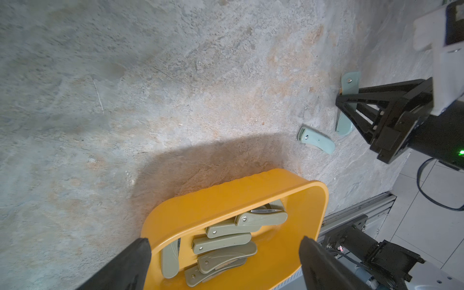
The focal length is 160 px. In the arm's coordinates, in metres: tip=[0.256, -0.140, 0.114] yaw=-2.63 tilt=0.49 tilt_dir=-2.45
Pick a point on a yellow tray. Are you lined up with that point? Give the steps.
Yellow tray: pixel (181, 218)
Going straight down, the gripper lands at: (182, 168)
Offset right in the image ≈ -0.014 m
Offset up in the image ≈ -0.022 m
Image right, in the arm's axes = (cos(yaw), sin(yaw)) = (cos(-2.63), sin(-2.63)) = (-0.872, -0.490)
Image up, in the arm's axes = (-sin(yaw), cos(yaw)) = (0.490, -0.872)
Move = offset right × image right + offset up × image up = -0.014 × (-0.872, -0.490) + (-0.022) × (0.490, -0.872) = (0.001, 0.026) m
Target = tip + move = (0.256, -0.140) + (0.001, 0.026) = (0.257, -0.114) m
Length of the move = √(0.001² + 0.026²) = 0.026 m
Lined up (within 0.02 m)? 0.026 ≥ 0.02, so no
